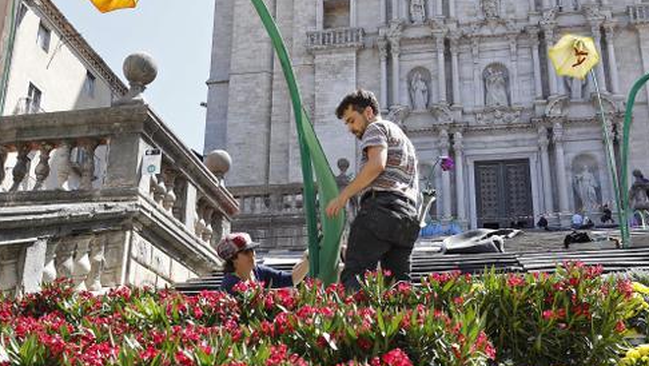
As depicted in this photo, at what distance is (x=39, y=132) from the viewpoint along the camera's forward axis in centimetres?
772

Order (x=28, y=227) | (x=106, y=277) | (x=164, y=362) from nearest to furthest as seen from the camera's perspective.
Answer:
1. (x=164, y=362)
2. (x=28, y=227)
3. (x=106, y=277)

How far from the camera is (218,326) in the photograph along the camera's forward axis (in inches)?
146

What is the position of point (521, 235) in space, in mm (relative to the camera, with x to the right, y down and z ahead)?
(4470, 1195, 16670)

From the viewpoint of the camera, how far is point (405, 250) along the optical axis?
4.93 m

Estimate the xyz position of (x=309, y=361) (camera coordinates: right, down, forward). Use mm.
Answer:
(-63, 751, 3132)

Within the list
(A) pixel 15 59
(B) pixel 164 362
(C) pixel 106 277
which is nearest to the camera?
(B) pixel 164 362

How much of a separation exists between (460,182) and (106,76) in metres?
16.7

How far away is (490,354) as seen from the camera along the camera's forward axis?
11.2ft

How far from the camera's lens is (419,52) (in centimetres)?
2689

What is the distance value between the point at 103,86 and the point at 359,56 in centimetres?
1194

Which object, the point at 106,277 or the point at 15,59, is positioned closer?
the point at 106,277

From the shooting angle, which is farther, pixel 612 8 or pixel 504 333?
pixel 612 8

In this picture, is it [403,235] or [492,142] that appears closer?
[403,235]

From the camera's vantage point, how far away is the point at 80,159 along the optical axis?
7605 mm

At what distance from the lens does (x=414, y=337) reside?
332 centimetres

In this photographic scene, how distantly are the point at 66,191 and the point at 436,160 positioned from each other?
18885mm

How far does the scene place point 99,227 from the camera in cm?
648

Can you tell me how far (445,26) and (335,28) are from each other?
13.5 ft

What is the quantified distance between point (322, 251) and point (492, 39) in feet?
74.3

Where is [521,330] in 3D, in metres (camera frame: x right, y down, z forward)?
(1.09, 0.82, 4.07)

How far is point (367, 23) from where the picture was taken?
2803 cm

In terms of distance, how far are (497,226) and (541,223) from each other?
2.26 m
